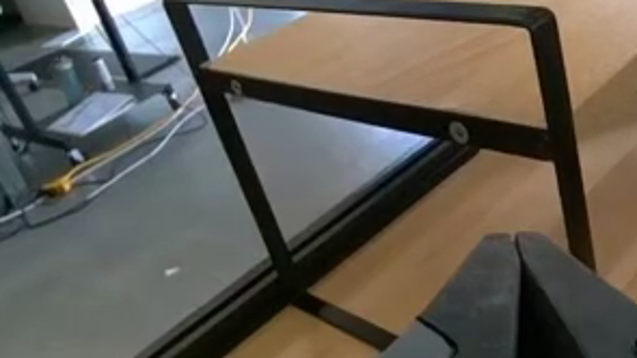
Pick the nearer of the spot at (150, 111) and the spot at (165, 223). The spot at (165, 223)
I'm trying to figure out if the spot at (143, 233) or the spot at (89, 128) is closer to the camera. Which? The spot at (143, 233)
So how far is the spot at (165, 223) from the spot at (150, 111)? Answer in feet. 3.9 feet
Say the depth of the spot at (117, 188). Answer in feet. 9.6 feet
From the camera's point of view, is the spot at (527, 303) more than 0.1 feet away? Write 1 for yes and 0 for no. 1
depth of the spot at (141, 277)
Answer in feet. 7.4 feet
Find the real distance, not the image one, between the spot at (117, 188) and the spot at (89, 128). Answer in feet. 1.7 feet
